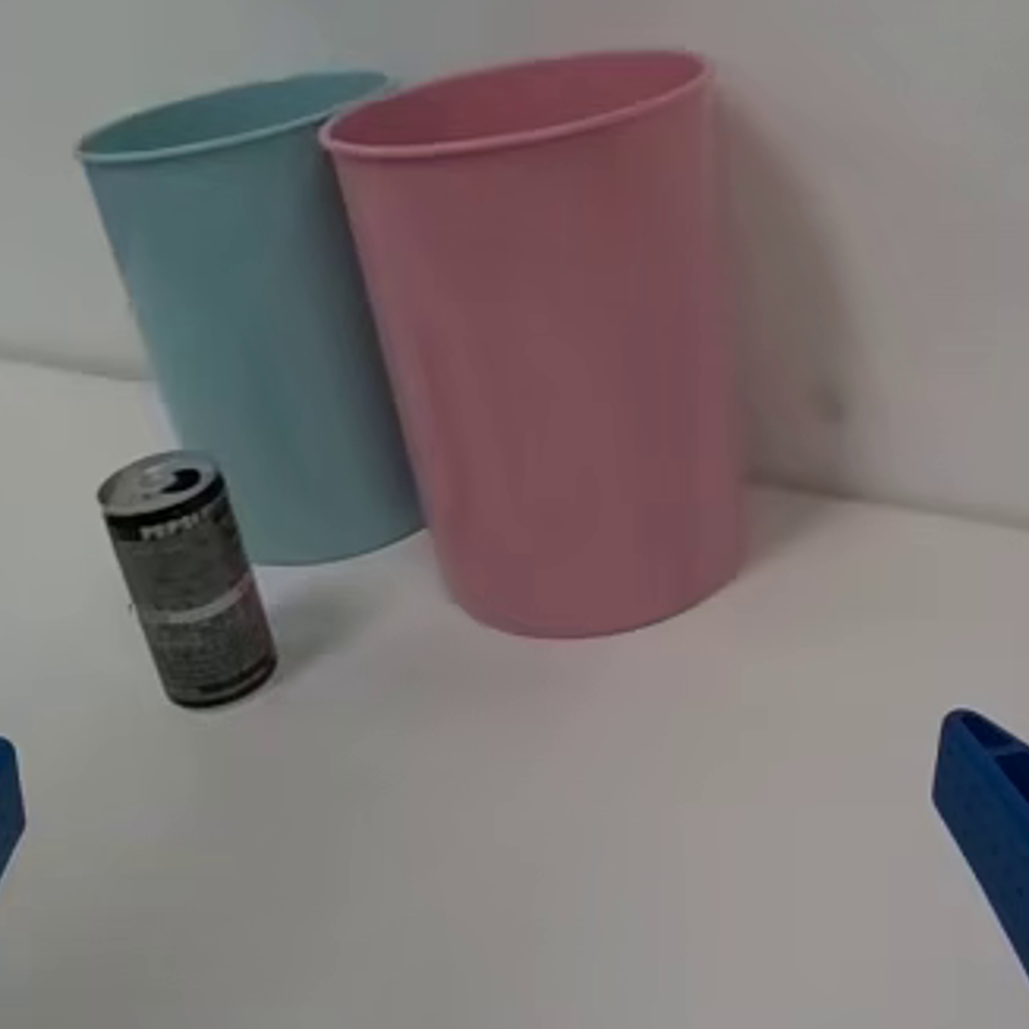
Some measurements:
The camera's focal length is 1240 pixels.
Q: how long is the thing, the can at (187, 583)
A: Looks like 112mm.
